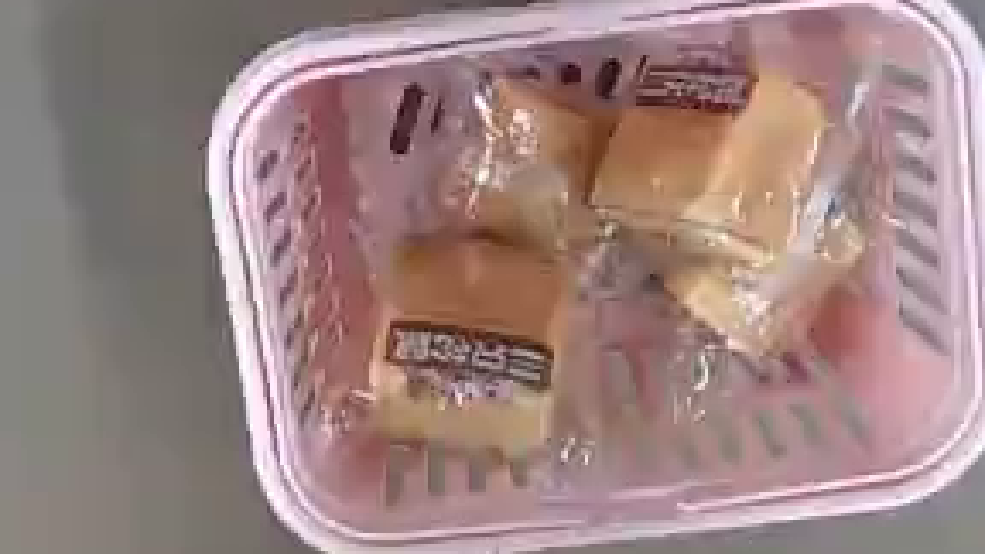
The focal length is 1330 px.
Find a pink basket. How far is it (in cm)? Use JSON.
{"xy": [251, 285], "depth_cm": 47.3}
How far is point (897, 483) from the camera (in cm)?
47.7
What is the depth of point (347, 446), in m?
0.535
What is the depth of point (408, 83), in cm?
61.4
